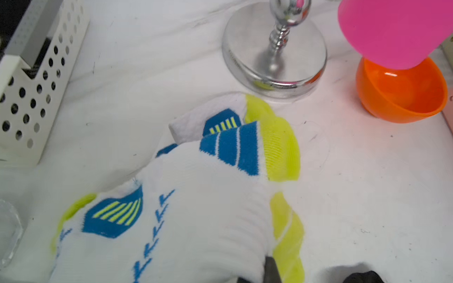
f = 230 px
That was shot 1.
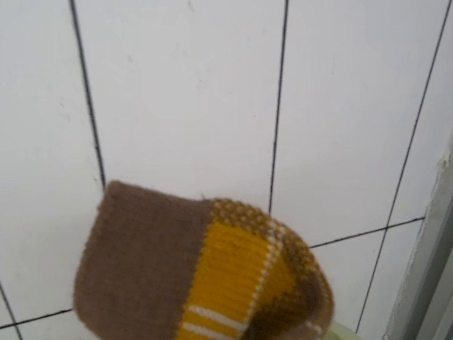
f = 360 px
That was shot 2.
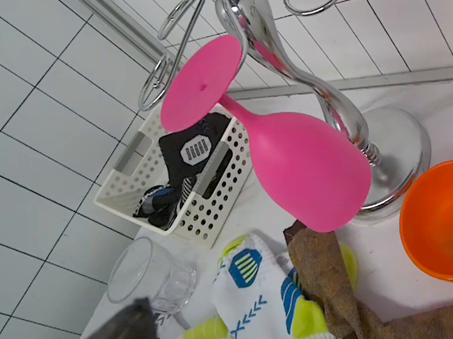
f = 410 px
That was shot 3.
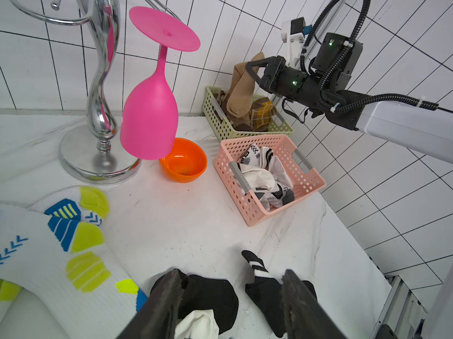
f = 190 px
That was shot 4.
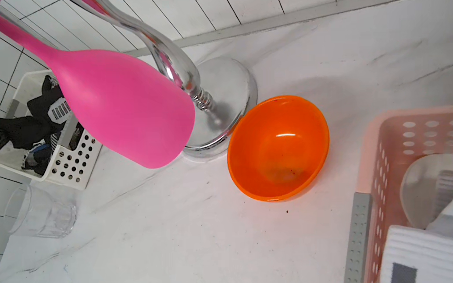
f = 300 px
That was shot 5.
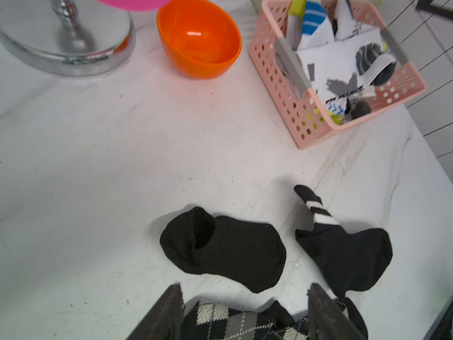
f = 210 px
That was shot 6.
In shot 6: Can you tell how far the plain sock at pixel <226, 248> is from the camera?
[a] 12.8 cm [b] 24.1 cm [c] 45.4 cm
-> [b]
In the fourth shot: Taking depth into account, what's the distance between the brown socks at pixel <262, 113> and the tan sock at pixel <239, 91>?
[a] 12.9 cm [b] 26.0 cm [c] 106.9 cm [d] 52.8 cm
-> [a]
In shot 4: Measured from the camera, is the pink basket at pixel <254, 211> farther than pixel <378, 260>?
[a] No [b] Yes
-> [a]
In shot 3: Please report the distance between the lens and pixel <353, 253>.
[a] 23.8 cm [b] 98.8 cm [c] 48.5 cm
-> [c]
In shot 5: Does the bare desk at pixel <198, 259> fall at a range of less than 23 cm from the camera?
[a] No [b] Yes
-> [a]
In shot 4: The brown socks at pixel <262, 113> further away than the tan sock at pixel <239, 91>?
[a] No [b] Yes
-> [b]
